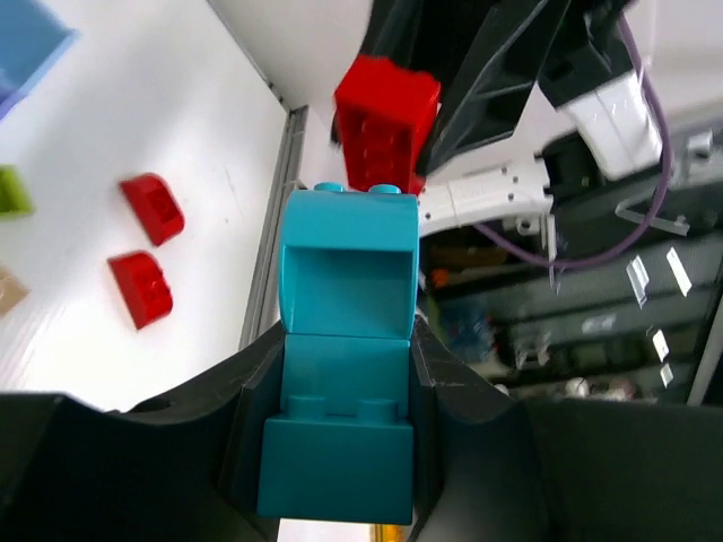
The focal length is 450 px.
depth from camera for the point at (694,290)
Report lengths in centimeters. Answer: 376.8
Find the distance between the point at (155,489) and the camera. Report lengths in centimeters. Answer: 5.4
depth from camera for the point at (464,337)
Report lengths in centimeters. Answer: 435.8
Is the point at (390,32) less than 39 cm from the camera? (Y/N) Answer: Y.
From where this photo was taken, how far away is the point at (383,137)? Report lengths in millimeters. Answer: 154
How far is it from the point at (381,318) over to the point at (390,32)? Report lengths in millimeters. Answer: 123
